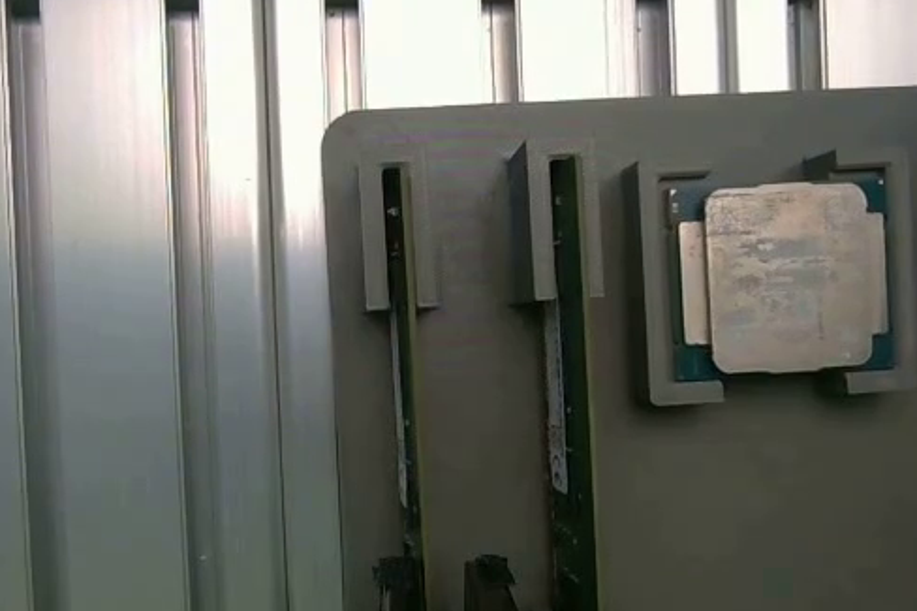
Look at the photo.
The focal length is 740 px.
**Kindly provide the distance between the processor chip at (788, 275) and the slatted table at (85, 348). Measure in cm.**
It comes to 17.2 cm.

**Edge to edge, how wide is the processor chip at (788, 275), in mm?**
Roughly 48 mm.

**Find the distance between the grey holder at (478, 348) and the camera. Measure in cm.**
That's 18.1 cm.

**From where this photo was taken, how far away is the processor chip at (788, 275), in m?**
It's 0.169 m away.

